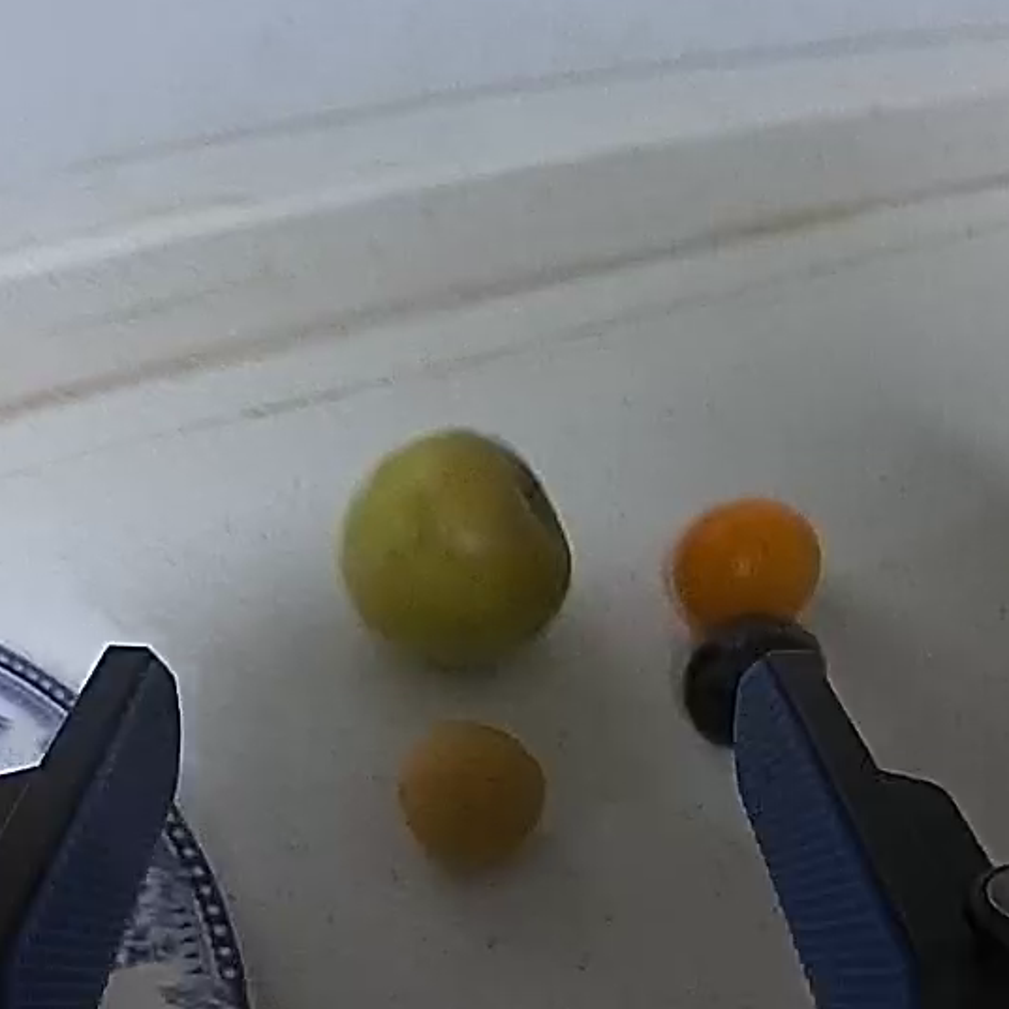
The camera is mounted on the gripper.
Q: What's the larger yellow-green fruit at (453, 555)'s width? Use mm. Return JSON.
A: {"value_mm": 45}
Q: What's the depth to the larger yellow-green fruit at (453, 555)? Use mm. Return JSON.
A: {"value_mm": 224}
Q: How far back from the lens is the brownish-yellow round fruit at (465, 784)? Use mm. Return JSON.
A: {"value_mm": 198}
